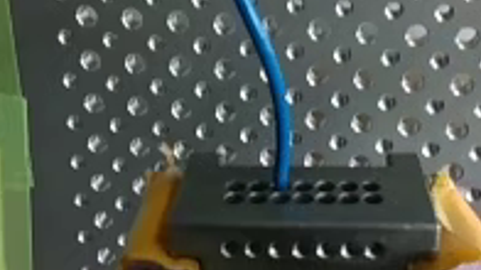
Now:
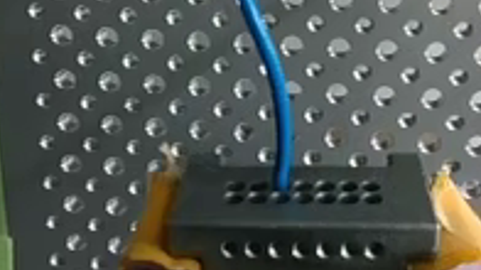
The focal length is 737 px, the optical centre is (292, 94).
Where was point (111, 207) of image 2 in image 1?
[131, 65]
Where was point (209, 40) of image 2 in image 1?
out of view
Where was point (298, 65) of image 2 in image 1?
out of view
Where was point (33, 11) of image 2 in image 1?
out of view
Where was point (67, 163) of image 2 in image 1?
[83, 16]
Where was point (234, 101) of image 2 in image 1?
out of view
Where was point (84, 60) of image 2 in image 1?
out of view
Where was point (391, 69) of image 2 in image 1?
out of view
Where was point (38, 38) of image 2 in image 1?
out of view
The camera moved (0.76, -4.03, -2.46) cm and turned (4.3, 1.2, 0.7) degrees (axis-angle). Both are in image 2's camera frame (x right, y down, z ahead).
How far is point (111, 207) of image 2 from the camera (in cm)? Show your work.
Same point in image 1: (131, 65)
Lens distortion: small
Corrected for the turn = (131, 65) rotated by (-4.3, -1.2, -0.7) degrees = (115, 122)
Disparity in y = 122 - 207 = -85 px
Pixels from centre = 122 - 94 = 28 px
Depth = (focal length * move down - pixels from centre * move ahead) / disparity = (737 * (-4.03) - 28 * (-2.46)) / (-85) = (-2970.11 - (-68.88)) / (-85) = -2901.23 / (-85) = 34.1 cm
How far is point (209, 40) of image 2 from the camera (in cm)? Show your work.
Same point in image 1: out of view, so can't triangulate
Depth by eye ~ 31.3 cm
